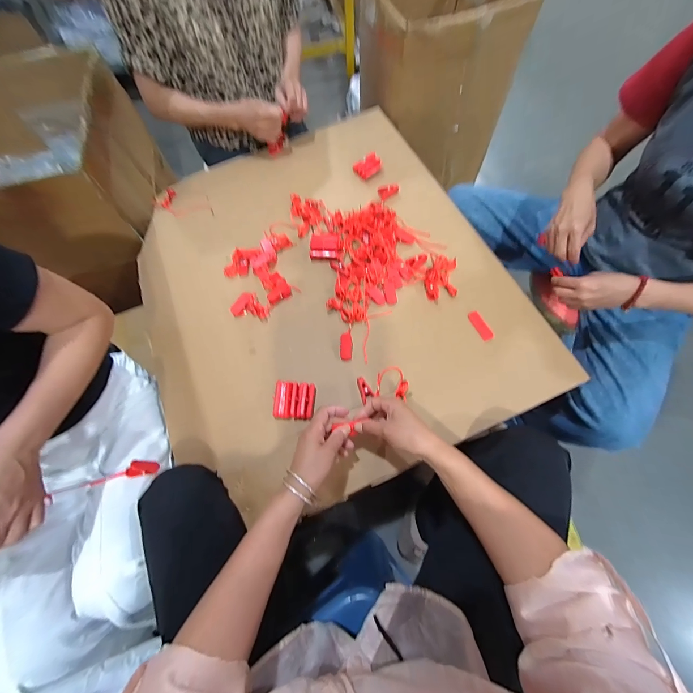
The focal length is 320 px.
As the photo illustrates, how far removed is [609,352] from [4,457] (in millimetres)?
940

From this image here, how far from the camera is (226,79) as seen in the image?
0.723m

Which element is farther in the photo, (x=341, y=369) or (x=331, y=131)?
(x=331, y=131)

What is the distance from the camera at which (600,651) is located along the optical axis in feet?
0.888

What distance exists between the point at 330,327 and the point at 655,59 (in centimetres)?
66.6

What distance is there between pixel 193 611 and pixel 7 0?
2.817 meters

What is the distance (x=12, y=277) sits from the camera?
1.286 feet

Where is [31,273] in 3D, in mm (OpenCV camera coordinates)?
(-394, -91, 400)

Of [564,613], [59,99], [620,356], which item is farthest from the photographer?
[59,99]

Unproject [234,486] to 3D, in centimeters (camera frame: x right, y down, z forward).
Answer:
(-18.3, 22.9, 52.2)

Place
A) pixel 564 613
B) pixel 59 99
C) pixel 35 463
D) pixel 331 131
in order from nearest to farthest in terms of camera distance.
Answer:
pixel 564 613
pixel 35 463
pixel 331 131
pixel 59 99

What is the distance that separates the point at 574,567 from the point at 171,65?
1.109m

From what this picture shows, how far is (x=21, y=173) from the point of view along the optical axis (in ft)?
3.553

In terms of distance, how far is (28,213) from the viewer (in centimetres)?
71.9

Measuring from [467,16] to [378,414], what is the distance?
0.879m

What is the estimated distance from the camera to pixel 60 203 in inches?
29.28

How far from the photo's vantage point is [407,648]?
40.0 centimetres

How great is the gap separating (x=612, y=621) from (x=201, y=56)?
1.100 meters

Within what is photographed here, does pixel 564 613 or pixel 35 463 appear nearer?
pixel 564 613

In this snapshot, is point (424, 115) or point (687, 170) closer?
point (687, 170)

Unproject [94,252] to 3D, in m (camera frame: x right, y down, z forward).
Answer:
(-0.669, -0.249, 0.849)

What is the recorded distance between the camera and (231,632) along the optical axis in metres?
0.317

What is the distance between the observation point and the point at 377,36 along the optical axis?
812mm
